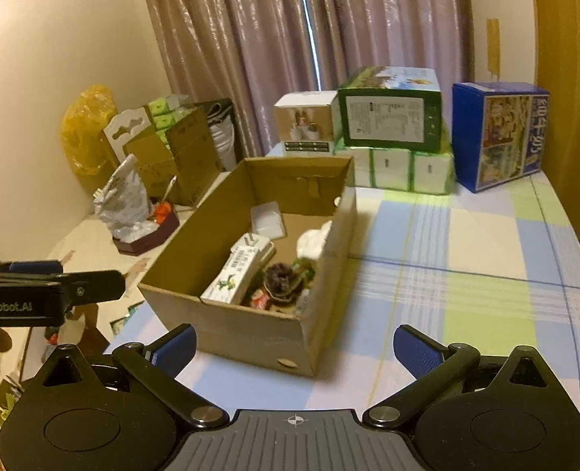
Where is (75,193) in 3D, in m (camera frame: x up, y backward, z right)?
(0.265, -1.418, -1.231)

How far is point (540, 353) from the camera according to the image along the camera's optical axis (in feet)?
0.926

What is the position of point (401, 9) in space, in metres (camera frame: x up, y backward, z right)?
(1.096, -1.085, 0.522)

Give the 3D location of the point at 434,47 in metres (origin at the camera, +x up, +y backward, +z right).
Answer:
(0.961, -1.186, 0.713)

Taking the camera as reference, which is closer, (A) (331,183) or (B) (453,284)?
(B) (453,284)

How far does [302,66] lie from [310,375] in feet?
5.201

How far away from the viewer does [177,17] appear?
58.13 inches

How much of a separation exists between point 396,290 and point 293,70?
147.3 cm

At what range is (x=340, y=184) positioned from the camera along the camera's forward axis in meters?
0.540

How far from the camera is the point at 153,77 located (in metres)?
1.753

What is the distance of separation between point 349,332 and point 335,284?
0.231ft

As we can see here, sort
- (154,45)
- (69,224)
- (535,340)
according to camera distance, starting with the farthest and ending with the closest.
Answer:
(154,45)
(69,224)
(535,340)

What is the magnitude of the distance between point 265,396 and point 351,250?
285 mm

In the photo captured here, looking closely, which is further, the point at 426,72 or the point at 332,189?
the point at 426,72

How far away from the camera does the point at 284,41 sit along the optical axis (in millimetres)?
1399

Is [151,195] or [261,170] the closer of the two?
[261,170]

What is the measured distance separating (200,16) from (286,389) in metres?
1.947

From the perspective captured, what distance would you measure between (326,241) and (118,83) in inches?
74.73

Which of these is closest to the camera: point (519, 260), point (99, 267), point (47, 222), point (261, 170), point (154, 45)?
point (519, 260)

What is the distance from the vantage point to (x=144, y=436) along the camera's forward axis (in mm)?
44

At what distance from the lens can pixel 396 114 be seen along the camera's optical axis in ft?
1.732

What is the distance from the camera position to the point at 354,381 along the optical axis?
33.1 cm

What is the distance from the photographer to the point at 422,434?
46 millimetres
